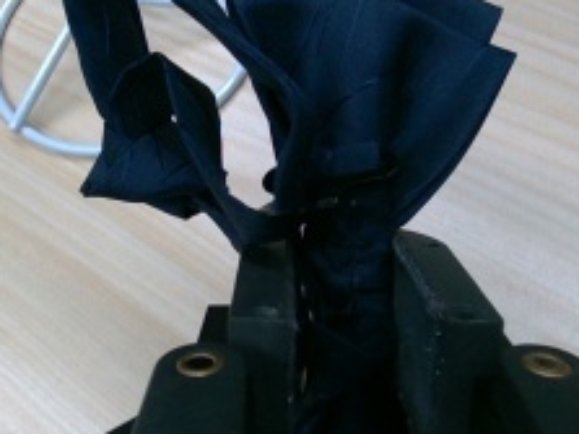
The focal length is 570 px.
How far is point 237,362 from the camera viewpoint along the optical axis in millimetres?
71

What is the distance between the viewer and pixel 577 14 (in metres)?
0.25

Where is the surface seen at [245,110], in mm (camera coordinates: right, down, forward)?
(-19, -46, 248)

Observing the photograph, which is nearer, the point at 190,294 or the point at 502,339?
the point at 502,339

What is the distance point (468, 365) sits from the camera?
2.93 inches

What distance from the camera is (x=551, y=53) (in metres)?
0.24

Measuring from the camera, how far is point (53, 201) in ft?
0.81

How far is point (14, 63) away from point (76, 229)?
3.94 inches

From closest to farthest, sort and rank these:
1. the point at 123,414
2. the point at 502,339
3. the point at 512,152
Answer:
the point at 502,339
the point at 123,414
the point at 512,152

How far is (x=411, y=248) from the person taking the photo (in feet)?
0.31

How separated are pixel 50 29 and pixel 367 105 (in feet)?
0.80

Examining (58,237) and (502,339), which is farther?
(58,237)

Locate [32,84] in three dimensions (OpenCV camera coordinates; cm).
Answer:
(-11.4, -5.8, 25.2)

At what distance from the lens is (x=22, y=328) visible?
0.22 m

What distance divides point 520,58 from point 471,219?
3.08 inches

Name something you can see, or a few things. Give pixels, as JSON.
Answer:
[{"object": "dark navy bow tie", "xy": [325, 74]}]

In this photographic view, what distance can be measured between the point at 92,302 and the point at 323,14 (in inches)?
6.66

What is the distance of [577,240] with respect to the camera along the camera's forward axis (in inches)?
8.24
